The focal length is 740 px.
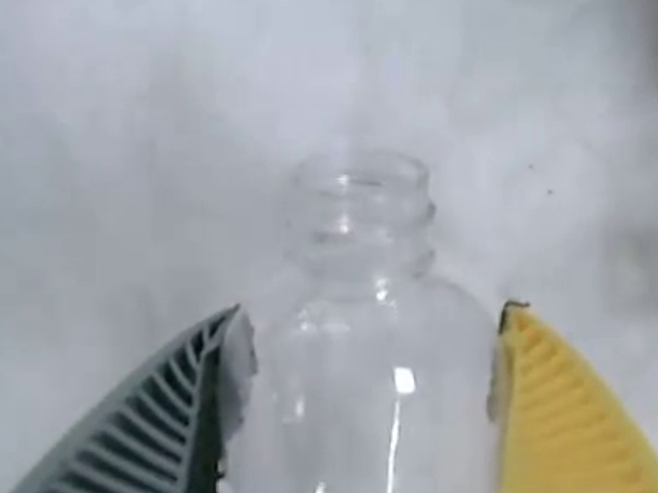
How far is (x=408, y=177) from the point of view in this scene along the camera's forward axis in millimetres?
159

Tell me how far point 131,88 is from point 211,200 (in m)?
0.03

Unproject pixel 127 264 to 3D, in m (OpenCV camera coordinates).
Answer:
(-0.045, 0.004, 0.167)

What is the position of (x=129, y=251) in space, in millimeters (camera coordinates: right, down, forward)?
(-44, 1, 166)

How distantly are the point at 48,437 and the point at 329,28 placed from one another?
0.11 meters

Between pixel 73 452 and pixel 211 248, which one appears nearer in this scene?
pixel 73 452

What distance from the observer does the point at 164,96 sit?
0.17 meters

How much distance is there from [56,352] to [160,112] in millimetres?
58

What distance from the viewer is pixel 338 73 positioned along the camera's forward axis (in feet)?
0.53

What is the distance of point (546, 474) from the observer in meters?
0.09

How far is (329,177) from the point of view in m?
0.16

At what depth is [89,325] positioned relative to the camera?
0.17 metres

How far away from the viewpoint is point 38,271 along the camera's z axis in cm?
16.8

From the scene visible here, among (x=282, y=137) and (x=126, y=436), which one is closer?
(x=126, y=436)

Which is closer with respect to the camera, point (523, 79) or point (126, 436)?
point (126, 436)

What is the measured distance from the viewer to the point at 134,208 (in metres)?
0.17

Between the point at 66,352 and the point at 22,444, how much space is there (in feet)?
0.07

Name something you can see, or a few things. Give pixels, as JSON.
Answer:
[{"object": "clear bottle", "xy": [363, 394]}]
